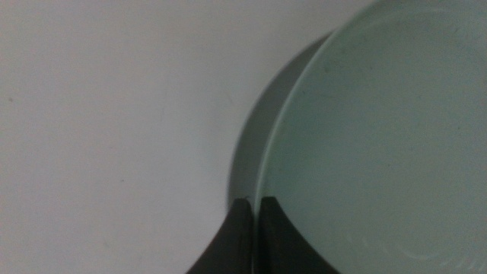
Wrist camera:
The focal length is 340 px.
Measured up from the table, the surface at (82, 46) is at 0.0 inches.
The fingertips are 3.0 inches off the table.
